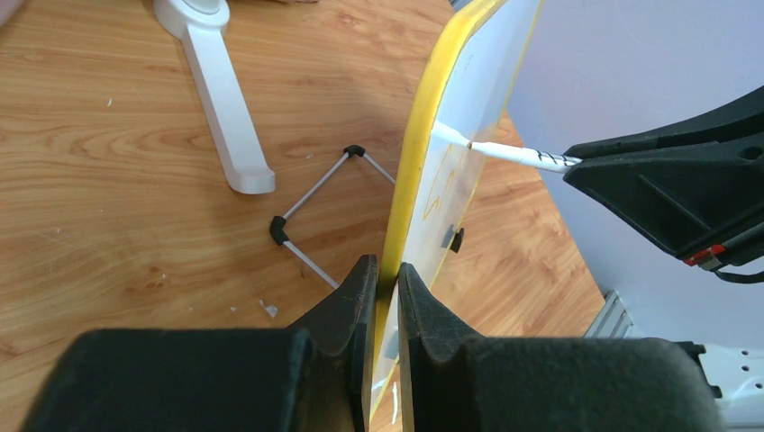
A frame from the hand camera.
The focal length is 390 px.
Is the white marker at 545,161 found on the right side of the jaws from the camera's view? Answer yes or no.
Yes.
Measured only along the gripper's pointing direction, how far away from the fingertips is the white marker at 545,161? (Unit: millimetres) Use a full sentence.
Along the gripper's pointing direction, the white marker at 545,161 lies ahead of the fingertips by 83 millimetres.
